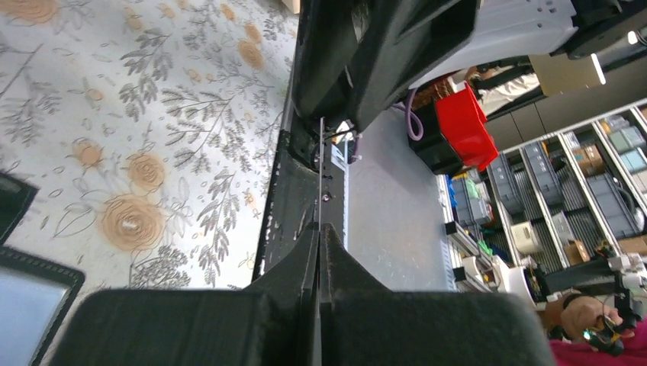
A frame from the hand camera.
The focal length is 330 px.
* **point (75, 43) depth value:** 0.236 meters.
* **point (537, 50) camera depth:** 0.395 meters.
* **point (538, 243) observed depth:** 3.646 meters.
* **nearest pick (point (511, 231), point (555, 42)):** Point (555, 42).
* **point (350, 224) depth:** 0.445 meters.
* **point (380, 71) range from camera:** 0.123 meters.
